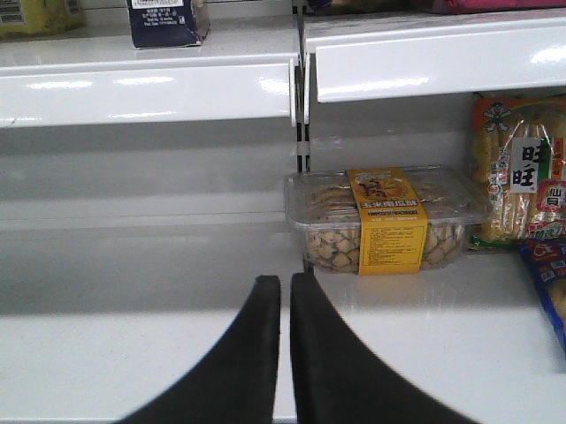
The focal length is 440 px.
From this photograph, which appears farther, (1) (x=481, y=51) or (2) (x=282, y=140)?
(2) (x=282, y=140)

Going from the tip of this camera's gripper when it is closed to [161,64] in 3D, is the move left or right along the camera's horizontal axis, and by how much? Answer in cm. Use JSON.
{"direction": "left", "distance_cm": 6.8}

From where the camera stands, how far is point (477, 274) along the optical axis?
0.54m

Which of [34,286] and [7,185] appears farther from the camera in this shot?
[7,185]

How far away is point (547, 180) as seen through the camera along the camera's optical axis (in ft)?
1.81

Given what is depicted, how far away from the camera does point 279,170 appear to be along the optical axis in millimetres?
643

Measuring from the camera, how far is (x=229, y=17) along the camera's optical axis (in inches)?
21.74

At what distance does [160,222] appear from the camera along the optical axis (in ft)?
2.25

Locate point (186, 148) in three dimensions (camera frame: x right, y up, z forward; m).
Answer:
(-0.142, 0.070, 0.633)

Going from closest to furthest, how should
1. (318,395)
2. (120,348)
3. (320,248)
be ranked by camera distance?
(318,395), (120,348), (320,248)

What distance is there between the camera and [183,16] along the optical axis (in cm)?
27.9

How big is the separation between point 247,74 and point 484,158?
42.8 cm

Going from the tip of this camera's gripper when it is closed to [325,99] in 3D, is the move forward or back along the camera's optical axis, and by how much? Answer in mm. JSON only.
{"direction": "forward", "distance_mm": 108}

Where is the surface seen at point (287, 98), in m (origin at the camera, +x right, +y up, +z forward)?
(0.002, 0.055, 0.241)

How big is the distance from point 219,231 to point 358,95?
469 millimetres

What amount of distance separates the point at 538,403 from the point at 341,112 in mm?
395

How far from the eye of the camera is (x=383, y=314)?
1.579 ft

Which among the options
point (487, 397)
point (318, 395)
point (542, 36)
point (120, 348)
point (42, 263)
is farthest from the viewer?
point (42, 263)

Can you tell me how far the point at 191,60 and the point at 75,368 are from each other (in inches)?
13.98

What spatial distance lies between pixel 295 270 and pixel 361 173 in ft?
0.53

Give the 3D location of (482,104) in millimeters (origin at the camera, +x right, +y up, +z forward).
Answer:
(251, 118, 561)

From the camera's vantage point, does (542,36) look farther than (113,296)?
No

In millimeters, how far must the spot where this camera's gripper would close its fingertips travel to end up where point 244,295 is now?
420

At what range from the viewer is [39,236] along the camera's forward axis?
0.69m

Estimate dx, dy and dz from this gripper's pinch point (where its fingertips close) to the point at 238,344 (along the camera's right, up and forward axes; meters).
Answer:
(-0.009, 0.003, -0.039)

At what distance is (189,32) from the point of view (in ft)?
0.93
